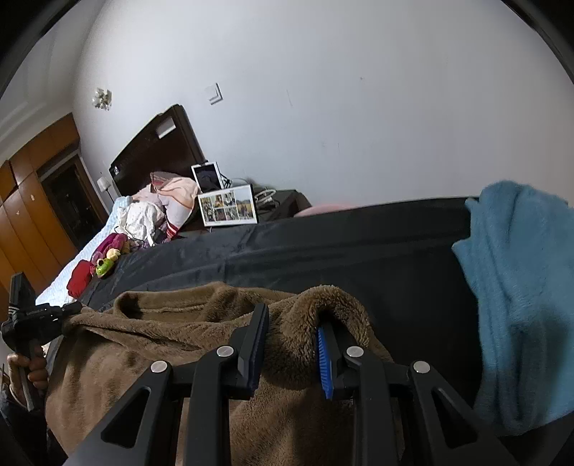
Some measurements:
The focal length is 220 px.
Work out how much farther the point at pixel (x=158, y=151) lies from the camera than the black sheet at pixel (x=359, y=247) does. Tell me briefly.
0.898 m farther.
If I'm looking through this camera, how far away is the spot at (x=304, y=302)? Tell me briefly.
That's 0.104 m.
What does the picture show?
A gripper is over a crumpled brown garment on a black surface, with blue fabric to the right and a pile of clothes and other items further back by a white wall.
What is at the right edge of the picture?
It is a piece of blue, soft-looking fabric.
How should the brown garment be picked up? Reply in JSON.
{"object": "brown garment", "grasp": "pinch a raised fold of the fabric", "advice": "lift slowly so it does not snag or drag other things along"}
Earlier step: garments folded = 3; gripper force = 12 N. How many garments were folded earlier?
3 garments were folded earlier.
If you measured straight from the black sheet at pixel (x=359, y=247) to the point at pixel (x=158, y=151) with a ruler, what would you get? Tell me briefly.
It's about 1.472 m.
